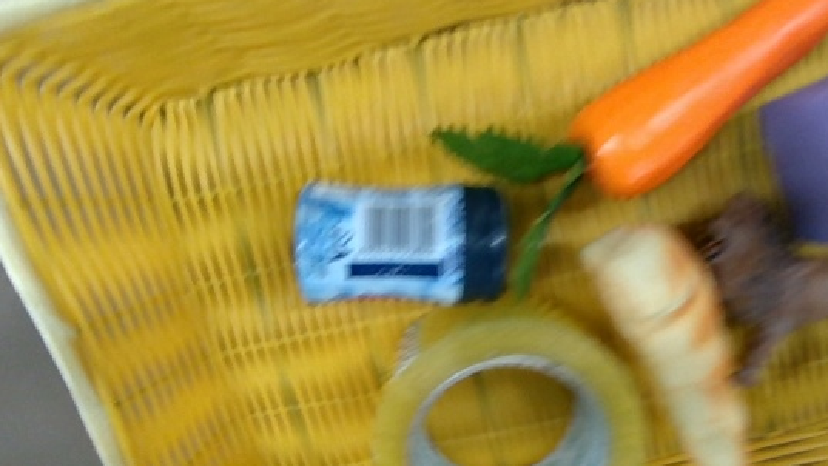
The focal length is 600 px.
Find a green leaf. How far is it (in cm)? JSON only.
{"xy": [512, 159], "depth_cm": 23.6}
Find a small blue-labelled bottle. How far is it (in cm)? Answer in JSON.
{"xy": [427, 244], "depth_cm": 21.6}
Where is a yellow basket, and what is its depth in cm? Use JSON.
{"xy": [164, 91], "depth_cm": 22.9}
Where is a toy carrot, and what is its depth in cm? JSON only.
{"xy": [632, 138], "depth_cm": 21.9}
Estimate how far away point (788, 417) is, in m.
0.291
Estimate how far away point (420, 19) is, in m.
0.222
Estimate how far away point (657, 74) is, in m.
0.224
